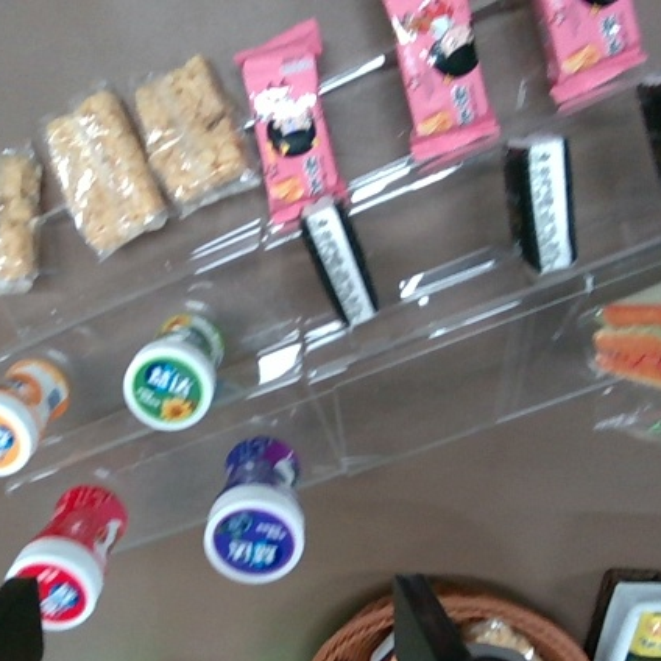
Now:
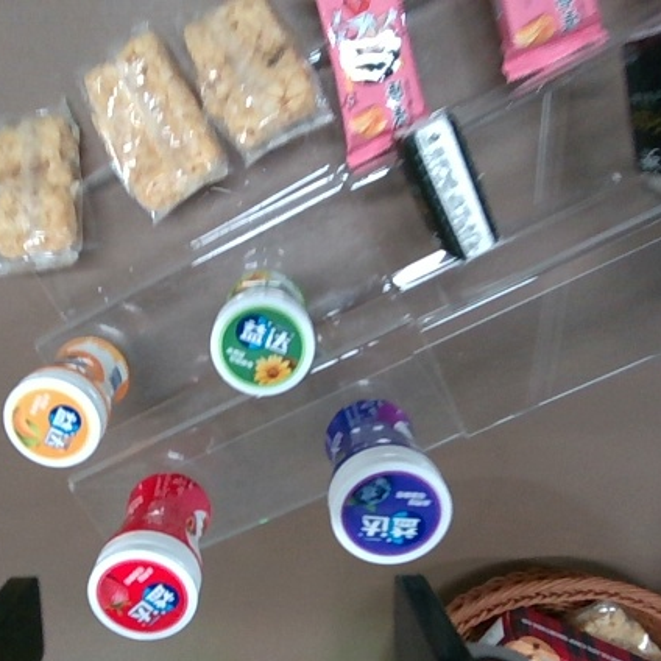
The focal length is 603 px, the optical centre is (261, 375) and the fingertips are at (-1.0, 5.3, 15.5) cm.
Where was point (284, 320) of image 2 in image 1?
[186, 369]
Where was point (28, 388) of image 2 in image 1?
out of view
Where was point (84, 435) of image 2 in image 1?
[17, 451]
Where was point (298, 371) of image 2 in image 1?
[197, 412]
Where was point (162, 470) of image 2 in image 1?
[87, 481]
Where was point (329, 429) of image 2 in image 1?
[227, 459]
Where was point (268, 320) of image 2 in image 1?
[173, 367]
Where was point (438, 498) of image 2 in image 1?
[292, 533]
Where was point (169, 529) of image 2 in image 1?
[79, 537]
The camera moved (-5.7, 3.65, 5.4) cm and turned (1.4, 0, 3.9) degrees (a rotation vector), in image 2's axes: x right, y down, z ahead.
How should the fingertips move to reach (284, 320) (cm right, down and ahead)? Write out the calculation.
Same point in image 1: (186, 369)
Lens distortion: small
Corrected for the turn = (186, 369) rotated by (-1.4, 0, -3.9) degrees = (186, 389)
Disparity in x = 186 − 284 = -98 px
Pixels from centre = 186 − 261 = -75 px
Depth = (focal length × move right − pixels from centre × move ahead) ÷ disparity = (603 × (-5.7) − (-75) × 5.4) ÷ (-98) = (-3437.1 − (-405)) ÷ (-98) = -3032.1 ÷ (-98) = 30.9 cm
Right of the camera = (x − centre x) × depth ÷ focal length = (284 − 261) × 30.9 ÷ 603 = 1.2 cm
Down from the camera = (y − centre y) × depth ÷ focal length = (320 − 375) × 30.9 ÷ 603 = -2.8 cm
Offset = (right, down, depth) − fingertips = (1.2, -2.8, 30.9) − (-1.0, 5.3, 15.5) = (2.2, -8.1, 15.4) cm
Is that point where the fingertips would close? no
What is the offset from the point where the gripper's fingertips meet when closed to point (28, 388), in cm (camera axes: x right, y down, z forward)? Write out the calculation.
Same point in image 1: out of view, so can't triangulate
Estimated depth ≈ 32.6 cm
Right of the camera = (x − centre x) × depth ÷ focal length = (28 − 261) × 32.6 ÷ 603 = -12.6 cm
Down from the camera = (y − centre y) × depth ÷ focal length = (388 − 375) × 32.6 ÷ 603 = 0.7 cm
Offset = (right, down, depth) − fingertips = (-12.6, 0.7, 32.6) − (-1.0, 5.3, 15.5) = (-11.6, -4.6, 17.1) cm
Is that point where the fingertips would close? no
